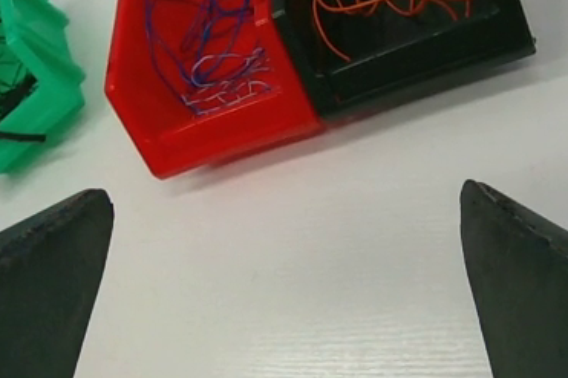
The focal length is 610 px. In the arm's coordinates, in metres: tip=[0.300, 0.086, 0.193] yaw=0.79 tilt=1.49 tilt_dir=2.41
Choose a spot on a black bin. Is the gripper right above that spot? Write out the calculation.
Black bin: at (404, 57)
Spot straight below the gripper: (487, 348)
Error right in the image ~ -0.004 m
Error up in the image ~ 0.136 m
Image right, in the arm's axes = (cos(yaw), sin(yaw)) = (cos(0.79), sin(0.79)) = (0.704, 0.710)
Image up, in the arm's axes = (-sin(yaw), cos(yaw)) = (-0.710, 0.704)
Move = error right * image right + error up * image up = -0.004 * (0.704, 0.710) + 0.136 * (-0.710, 0.704) = (-0.099, 0.093) m
Goal = tip + move = (0.300, 0.086) + (-0.099, 0.093) = (0.201, 0.179) m
Length of the move = sqrt((-0.099)**2 + 0.093**2) = 0.136 m
Lined up (within 0.02 m)? 0.136 >= 0.02, so no
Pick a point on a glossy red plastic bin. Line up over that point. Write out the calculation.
Glossy red plastic bin: at (176, 140)
Spot straight below the gripper: (487, 348)
Error right in the image ~ -0.151 m
Error up in the image ~ 0.131 m
Image right, in the arm's axes = (cos(yaw), sin(yaw)) = (cos(0.79), sin(0.79)) = (0.704, 0.710)
Image up, in the arm's axes = (-sin(yaw), cos(yaw)) = (-0.710, 0.704)
Move = error right * image right + error up * image up = -0.151 * (0.704, 0.710) + 0.131 * (-0.710, 0.704) = (-0.199, -0.015) m
Goal = tip + move = (0.300, 0.086) + (-0.199, -0.015) = (0.101, 0.071) m
Length of the move = sqrt((-0.199)**2 + (-0.015)**2) = 0.200 m
Already lined up (within 0.02 m)? 0.200 >= 0.02, so no
